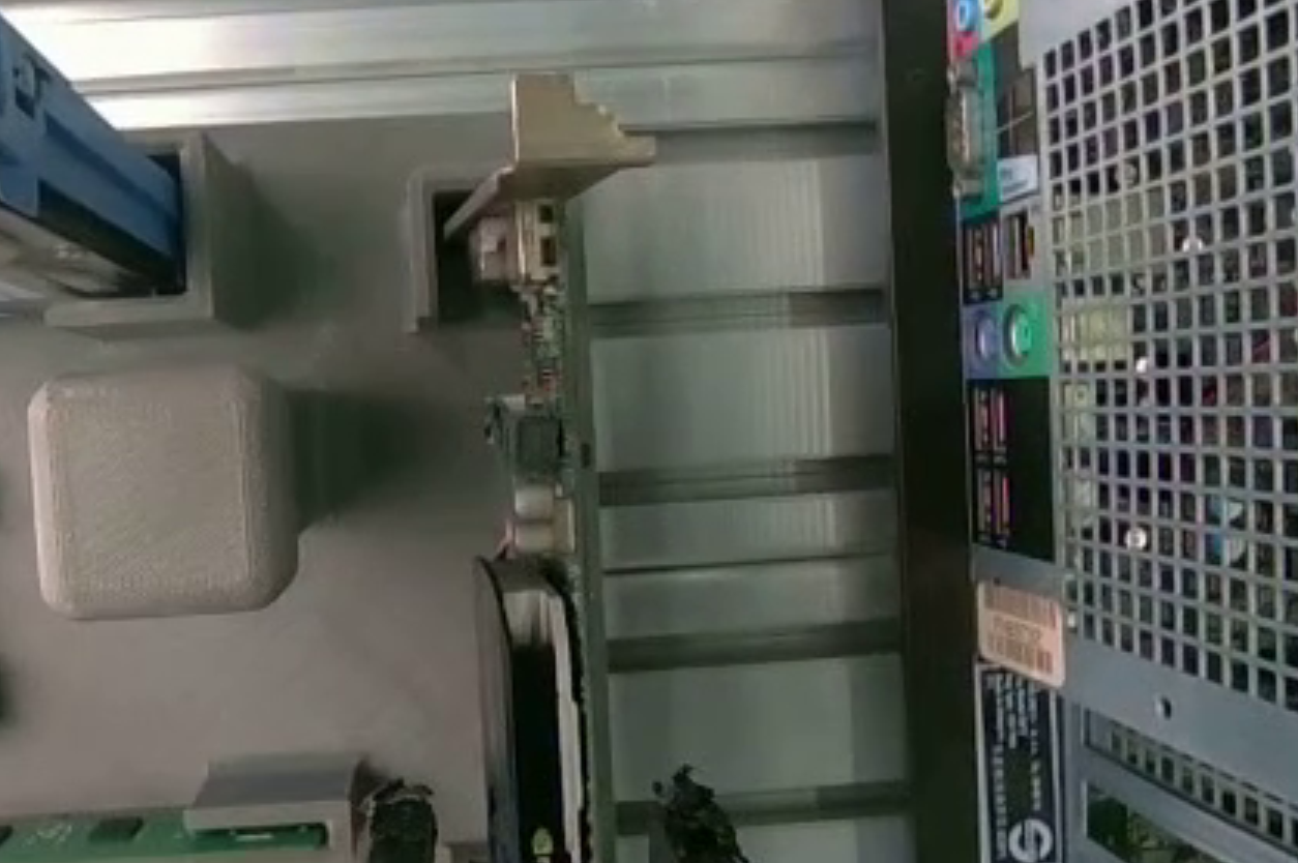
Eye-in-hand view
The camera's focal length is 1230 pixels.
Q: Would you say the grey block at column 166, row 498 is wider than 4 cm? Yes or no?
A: no
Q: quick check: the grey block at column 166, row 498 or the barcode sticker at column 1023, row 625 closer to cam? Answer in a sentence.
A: The grey block is closer to the camera.
